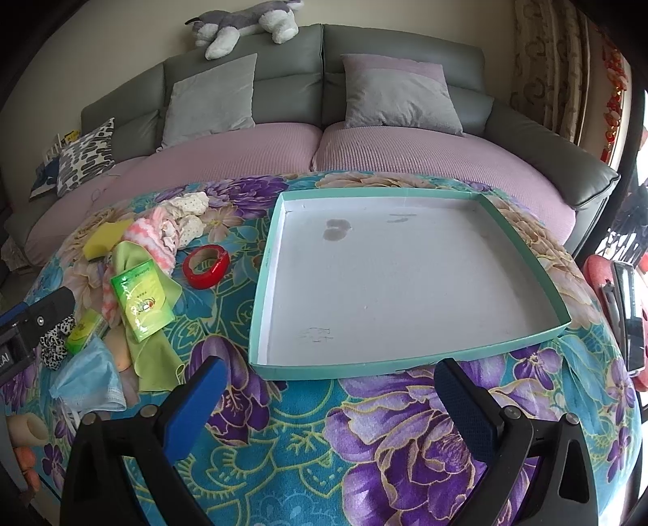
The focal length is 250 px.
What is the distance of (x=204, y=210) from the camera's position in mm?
318

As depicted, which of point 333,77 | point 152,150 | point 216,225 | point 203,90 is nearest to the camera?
point 216,225

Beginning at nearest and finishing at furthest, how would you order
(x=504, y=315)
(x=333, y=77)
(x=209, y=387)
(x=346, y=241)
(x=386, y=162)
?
1. (x=209, y=387)
2. (x=504, y=315)
3. (x=346, y=241)
4. (x=386, y=162)
5. (x=333, y=77)

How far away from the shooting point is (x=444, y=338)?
7.45 inches

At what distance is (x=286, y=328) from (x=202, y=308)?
0.296 feet

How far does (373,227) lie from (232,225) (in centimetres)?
18.3

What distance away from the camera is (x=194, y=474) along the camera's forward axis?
0.121 metres

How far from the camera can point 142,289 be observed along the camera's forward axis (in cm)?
17.6

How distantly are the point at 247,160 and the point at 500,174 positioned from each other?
60.6cm

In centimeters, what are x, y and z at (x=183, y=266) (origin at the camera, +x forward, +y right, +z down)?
(24.0, -15.9, -2.1)

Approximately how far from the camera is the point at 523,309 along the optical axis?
0.649ft

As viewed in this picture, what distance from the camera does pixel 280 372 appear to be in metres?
0.158

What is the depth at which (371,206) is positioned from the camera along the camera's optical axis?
0.314 meters

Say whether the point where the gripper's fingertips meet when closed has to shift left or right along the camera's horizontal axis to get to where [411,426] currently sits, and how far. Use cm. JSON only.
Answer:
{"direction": "right", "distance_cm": 5.7}

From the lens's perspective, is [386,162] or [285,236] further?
[386,162]

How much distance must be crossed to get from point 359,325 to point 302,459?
0.379ft

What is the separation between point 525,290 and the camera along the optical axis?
212 mm

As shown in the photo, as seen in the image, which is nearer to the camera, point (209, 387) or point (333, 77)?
point (209, 387)

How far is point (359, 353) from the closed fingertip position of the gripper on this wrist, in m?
0.065

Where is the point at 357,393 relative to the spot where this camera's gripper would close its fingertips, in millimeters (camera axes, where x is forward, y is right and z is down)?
(39, 20, 42)

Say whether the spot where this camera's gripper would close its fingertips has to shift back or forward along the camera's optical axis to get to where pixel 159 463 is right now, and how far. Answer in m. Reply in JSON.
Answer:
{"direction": "back", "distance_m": 0.088}

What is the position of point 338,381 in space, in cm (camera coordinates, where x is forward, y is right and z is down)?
(17.5, 0.7, 7.1)

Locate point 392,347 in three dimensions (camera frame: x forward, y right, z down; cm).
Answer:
(18.9, 5.1, 4.9)

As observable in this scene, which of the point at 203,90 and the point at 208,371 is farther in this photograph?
the point at 203,90

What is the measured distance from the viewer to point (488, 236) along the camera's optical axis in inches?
10.81

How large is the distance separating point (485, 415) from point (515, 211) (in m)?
0.409
